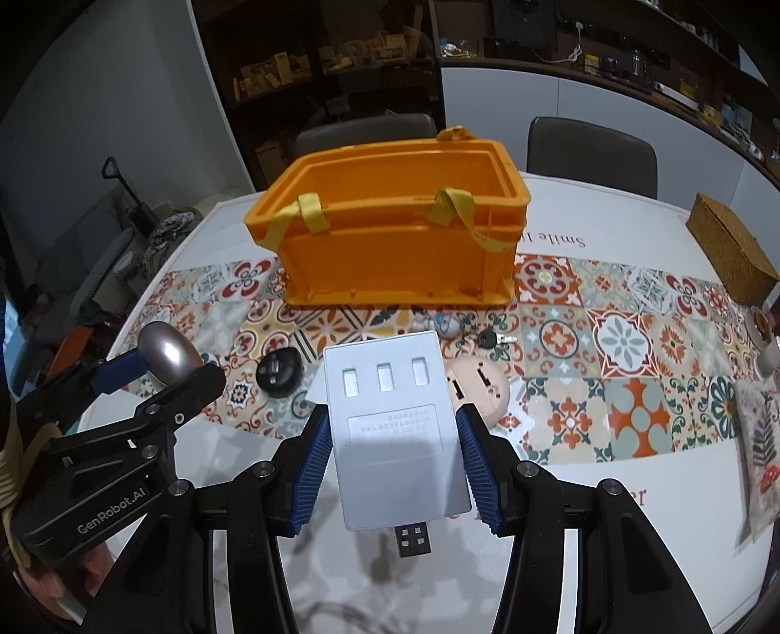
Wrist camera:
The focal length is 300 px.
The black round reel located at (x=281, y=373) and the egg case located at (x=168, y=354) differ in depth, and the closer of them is the egg case.
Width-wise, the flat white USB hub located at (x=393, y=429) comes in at 4.6cm.
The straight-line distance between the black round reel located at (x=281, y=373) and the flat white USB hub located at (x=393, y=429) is 22.9cm.
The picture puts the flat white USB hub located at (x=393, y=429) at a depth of 10.6cm.
